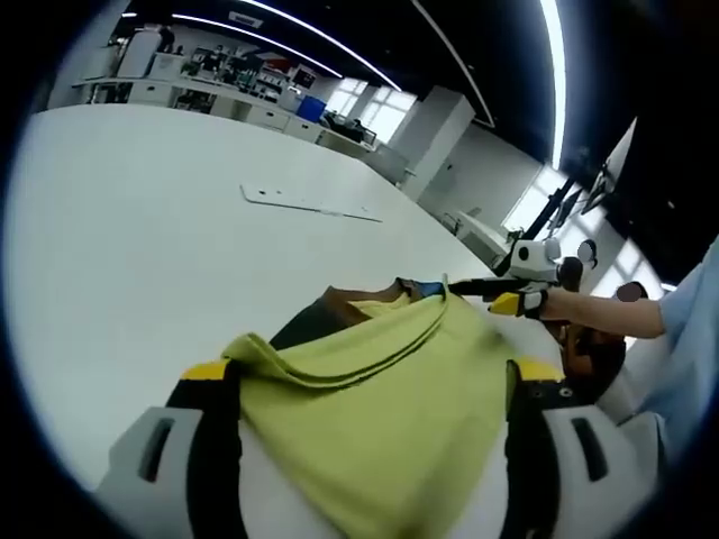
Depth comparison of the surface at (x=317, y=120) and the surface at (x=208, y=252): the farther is the surface at (x=317, y=120).
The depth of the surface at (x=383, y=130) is 4.85 m.
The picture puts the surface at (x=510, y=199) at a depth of 3.86 m.
